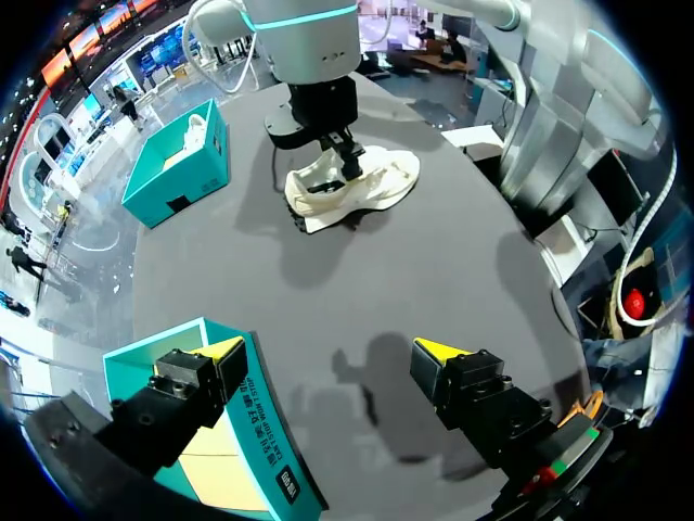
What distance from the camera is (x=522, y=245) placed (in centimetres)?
38.3

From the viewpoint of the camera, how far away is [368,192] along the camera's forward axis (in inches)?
15.99

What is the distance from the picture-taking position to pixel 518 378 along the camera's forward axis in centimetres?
28.0

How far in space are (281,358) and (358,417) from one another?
16.0cm

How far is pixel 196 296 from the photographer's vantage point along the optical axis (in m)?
0.412

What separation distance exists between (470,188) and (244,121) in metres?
0.777

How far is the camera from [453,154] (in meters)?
0.505

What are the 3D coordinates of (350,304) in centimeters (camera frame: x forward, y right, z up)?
(37.9, 1.8, -7.4)

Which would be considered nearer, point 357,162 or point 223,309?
point 357,162

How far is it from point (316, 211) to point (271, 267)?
13.5 centimetres

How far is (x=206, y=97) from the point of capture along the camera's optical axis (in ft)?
8.896

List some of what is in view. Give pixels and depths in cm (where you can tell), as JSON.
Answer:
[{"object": "shoebox", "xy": [266, 457]}, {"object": "shoe", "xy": [374, 185], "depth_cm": 40.3}]

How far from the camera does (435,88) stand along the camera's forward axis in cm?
214.8

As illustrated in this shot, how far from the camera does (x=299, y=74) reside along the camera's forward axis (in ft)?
0.526

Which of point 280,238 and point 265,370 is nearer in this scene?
point 265,370

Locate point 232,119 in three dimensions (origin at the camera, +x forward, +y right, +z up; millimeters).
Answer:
(709, -421, 550)

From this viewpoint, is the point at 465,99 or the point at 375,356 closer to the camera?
the point at 375,356

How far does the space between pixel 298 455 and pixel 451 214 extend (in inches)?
21.23
